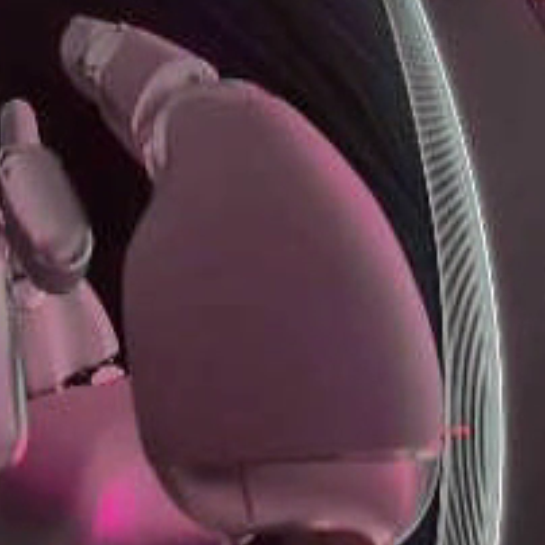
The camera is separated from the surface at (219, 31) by 95.0 cm.
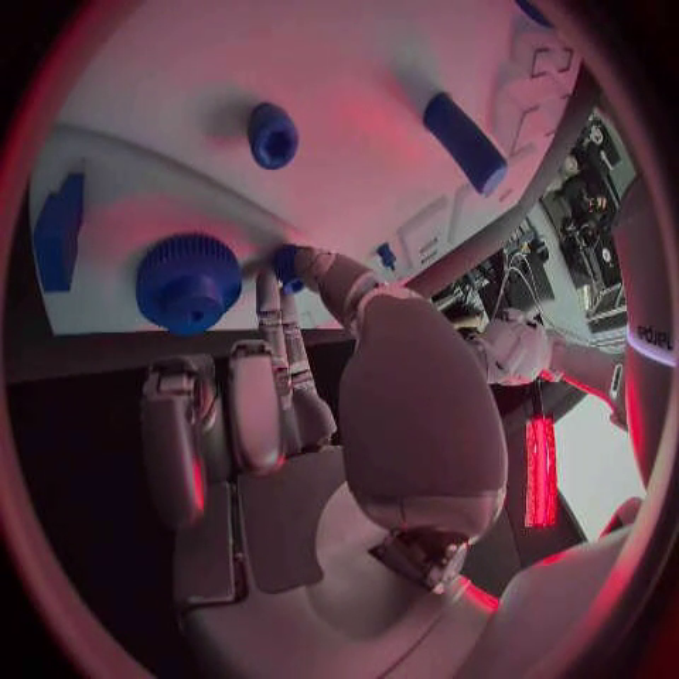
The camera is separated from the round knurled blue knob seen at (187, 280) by 7.7 cm.
